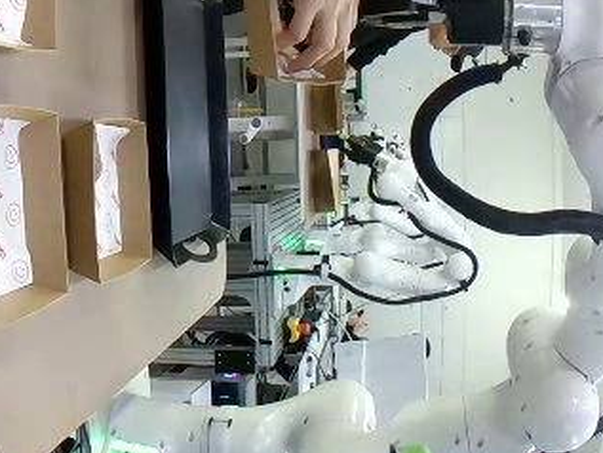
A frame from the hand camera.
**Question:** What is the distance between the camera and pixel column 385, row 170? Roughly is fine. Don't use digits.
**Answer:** two thousand seven hundred eighty-nine millimetres

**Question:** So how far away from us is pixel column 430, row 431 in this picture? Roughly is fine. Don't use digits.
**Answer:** eight hundred eighty-nine millimetres

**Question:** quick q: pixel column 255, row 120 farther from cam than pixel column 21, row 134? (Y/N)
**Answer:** Y

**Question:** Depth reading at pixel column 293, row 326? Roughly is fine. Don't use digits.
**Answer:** two thousand seven hundred fifty-six millimetres

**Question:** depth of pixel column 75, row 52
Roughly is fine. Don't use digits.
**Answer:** six hundred seven millimetres

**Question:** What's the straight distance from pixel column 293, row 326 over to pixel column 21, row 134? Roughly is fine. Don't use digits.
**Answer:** two thousand three hundred sixteen millimetres

